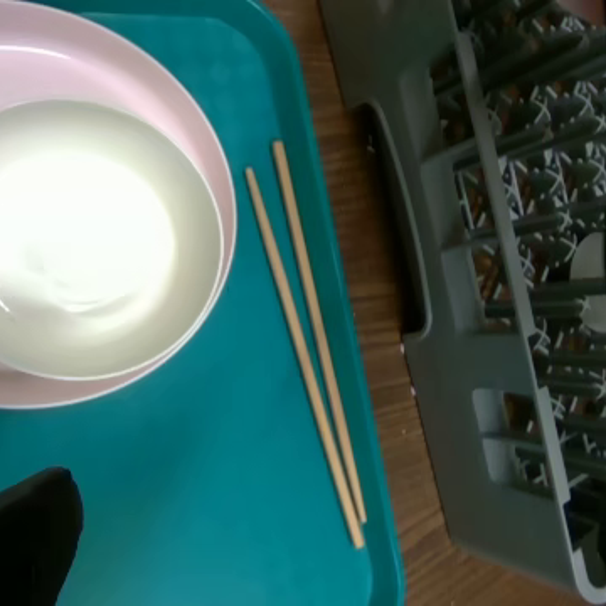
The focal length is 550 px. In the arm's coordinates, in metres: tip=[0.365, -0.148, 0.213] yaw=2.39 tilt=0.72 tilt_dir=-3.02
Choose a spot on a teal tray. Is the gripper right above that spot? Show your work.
Teal tray: pixel (192, 457)
Going straight down, the gripper lands at: (135, 394)
Gap right in the image ~ 0.031 m
Gap up in the image ~ -0.034 m
Image right, in the arm's axes = (cos(yaw), sin(yaw)) = (cos(2.39), sin(2.39)) = (-0.731, 0.683)
Image up, in the arm's axes = (-sin(yaw), cos(yaw)) = (-0.683, -0.731)
Move = gap right * image right + gap up * image up = 0.031 * (-0.731, 0.683) + (-0.034) * (-0.683, -0.731) = (0.001, 0.046) m
Goal = tip + move = (0.365, -0.148) + (0.001, 0.046) = (0.366, -0.102) m
Length of the move = sqrt(0.001**2 + 0.046**2) = 0.046 m
Lined up (within 0.02 m)? 0.046 >= 0.02, so no
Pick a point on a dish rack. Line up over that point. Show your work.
Dish rack: pixel (492, 352)
Going straight down, the gripper lands at: (135, 394)
Gap right in the image ~ 0.170 m
Gap up in the image ~ 0.023 m
Image right, in the arm's axes = (cos(yaw), sin(yaw)) = (cos(2.39), sin(2.39)) = (-0.731, 0.683)
Image up, in the arm's axes = (-sin(yaw), cos(yaw)) = (-0.683, -0.731)
Move = gap right * image right + gap up * image up = 0.170 * (-0.731, 0.683) + 0.023 * (-0.683, -0.731) = (-0.140, 0.099) m
Goal = tip + move = (0.365, -0.148) + (-0.140, 0.099) = (0.225, -0.049) m
Length of the move = sqrt((-0.140)**2 + 0.099**2) = 0.171 m
Lined up before the move (within 0.02 m)? 0.171 >= 0.02, so no
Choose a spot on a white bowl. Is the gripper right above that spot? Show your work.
White bowl: pixel (68, 241)
Going straight down, the gripper lands at: (135, 394)
Gap right in the image ~ -0.035 m
Gap up in the image ~ 0.075 m
Image right, in the arm's axes = (cos(yaw), sin(yaw)) = (cos(2.39), sin(2.39)) = (-0.731, 0.683)
Image up, in the arm's axes = (-sin(yaw), cos(yaw)) = (-0.683, -0.731)
Move = gap right * image right + gap up * image up = -0.035 * (-0.731, 0.683) + 0.075 * (-0.683, -0.731) = (-0.026, -0.079) m
Goal = tip + move = (0.365, -0.148) + (-0.026, -0.079) = (0.339, -0.227) m
Length of the move = sqrt((-0.026)**2 + (-0.079)**2) = 0.083 m
Lined up (within 0.02 m)? 0.083 >= 0.02, so no
